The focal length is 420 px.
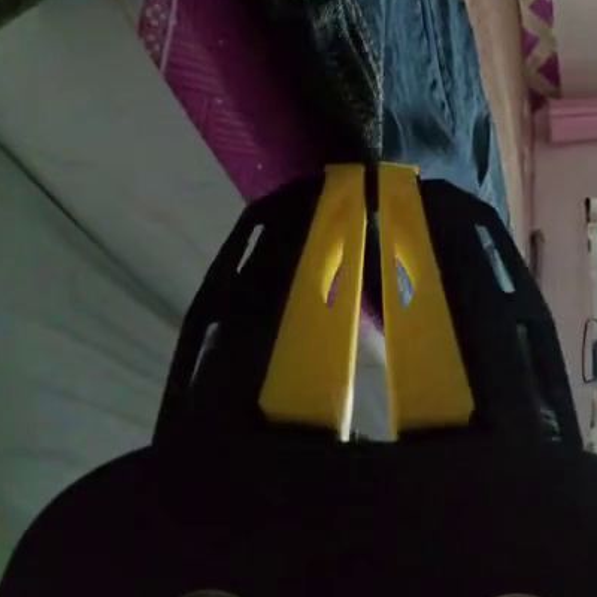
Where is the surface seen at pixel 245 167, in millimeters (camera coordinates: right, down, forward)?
(-22, -50, 161)

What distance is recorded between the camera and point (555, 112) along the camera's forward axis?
1.805 metres

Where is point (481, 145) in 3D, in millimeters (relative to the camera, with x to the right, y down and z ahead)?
(236, -190, 487)

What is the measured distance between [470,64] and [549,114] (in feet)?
6.215

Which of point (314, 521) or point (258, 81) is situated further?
point (258, 81)

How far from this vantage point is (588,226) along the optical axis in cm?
167.1

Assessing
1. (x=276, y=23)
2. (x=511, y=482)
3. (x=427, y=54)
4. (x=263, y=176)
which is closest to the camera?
(x=511, y=482)

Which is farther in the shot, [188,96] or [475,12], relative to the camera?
[475,12]

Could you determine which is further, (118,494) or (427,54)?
(427,54)

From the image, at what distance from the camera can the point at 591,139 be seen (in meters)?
1.794

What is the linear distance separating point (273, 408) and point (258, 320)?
0.018m

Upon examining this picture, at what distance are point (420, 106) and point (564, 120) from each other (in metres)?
2.159

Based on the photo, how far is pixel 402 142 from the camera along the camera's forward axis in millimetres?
239

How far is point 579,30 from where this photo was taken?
5.130 ft

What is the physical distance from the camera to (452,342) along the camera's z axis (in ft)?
0.247

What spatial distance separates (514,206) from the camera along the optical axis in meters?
0.924

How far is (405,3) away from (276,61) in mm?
137

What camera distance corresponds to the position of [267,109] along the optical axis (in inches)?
5.93

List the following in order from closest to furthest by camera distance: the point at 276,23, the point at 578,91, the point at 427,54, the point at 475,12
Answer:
1. the point at 276,23
2. the point at 427,54
3. the point at 475,12
4. the point at 578,91

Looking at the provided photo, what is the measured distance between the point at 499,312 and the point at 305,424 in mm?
41

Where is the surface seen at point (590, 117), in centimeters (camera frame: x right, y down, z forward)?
(153.0, -86.9, 171.6)

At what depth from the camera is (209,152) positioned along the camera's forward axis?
0.157 meters

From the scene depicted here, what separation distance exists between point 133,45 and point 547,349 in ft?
0.458
